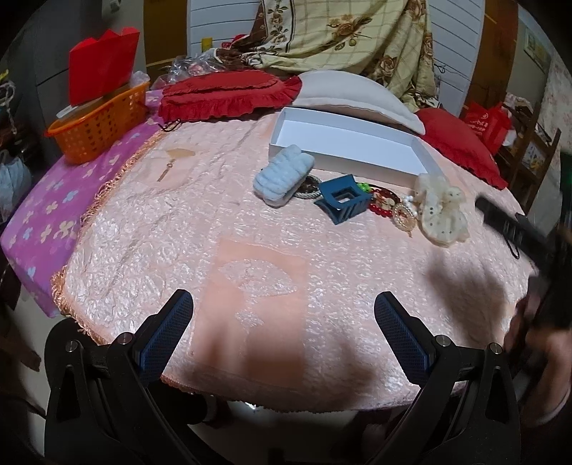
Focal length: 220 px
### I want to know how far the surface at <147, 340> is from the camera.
That's 6.4 cm.

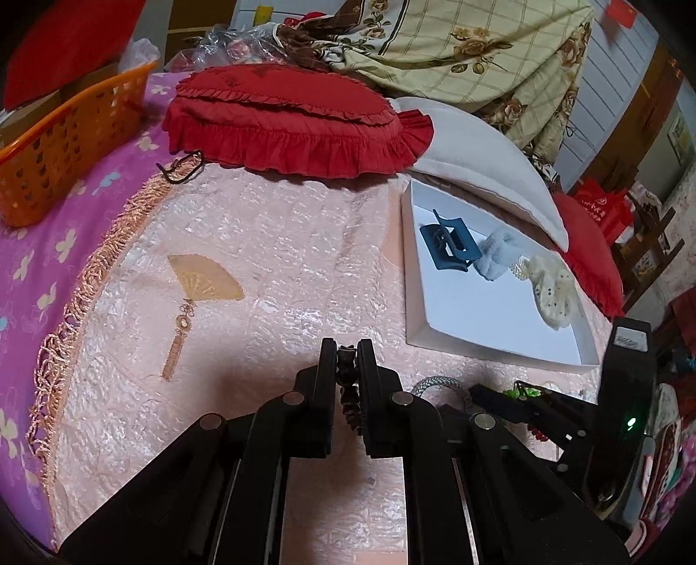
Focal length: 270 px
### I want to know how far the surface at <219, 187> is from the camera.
That's 24.5 cm.

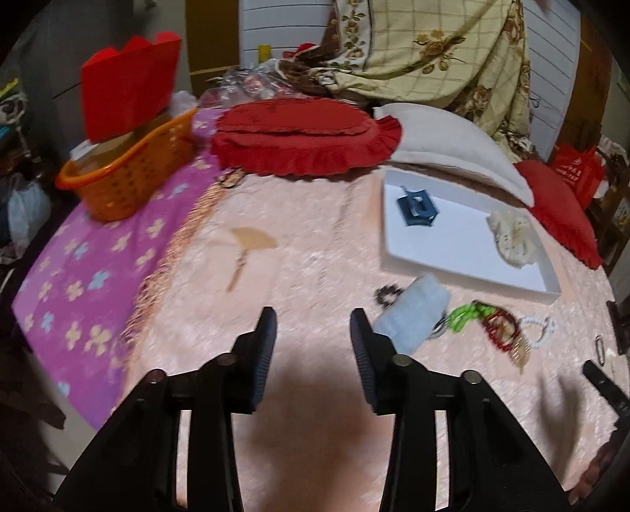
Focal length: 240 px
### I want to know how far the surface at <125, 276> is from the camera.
That's 26.4 cm.

